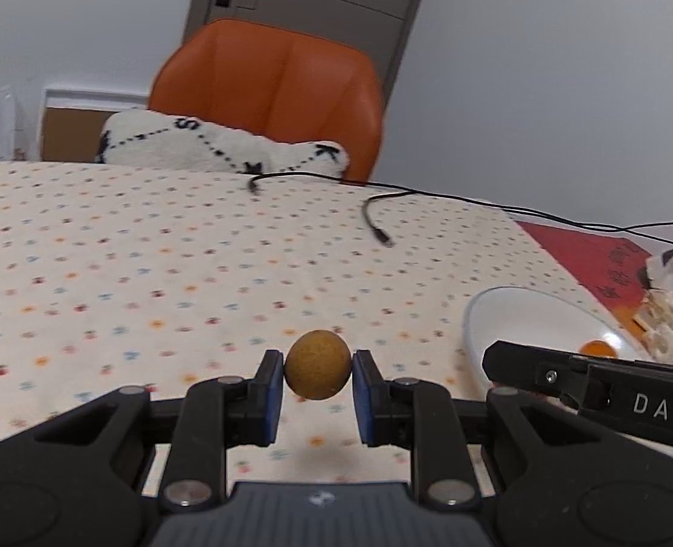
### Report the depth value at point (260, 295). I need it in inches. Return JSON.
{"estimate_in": 13.1}

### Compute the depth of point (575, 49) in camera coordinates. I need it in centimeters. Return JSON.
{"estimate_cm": 99.8}

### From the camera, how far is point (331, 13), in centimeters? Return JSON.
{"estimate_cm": 153.8}

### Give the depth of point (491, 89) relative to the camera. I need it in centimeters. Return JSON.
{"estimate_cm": 130.7}

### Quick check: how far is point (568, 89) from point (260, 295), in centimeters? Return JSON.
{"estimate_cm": 111.9}

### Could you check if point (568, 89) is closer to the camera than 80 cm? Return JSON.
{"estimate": false}

